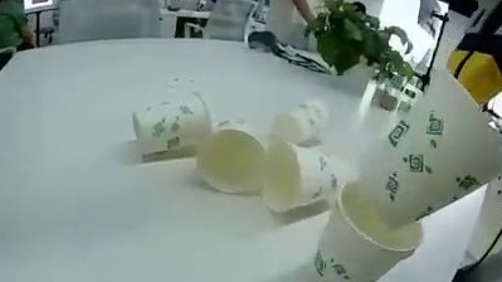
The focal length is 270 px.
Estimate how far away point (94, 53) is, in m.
0.69
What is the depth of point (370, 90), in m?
0.94
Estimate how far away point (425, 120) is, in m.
0.12
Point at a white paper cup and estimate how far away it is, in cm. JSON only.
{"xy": [302, 125], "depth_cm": 37.3}
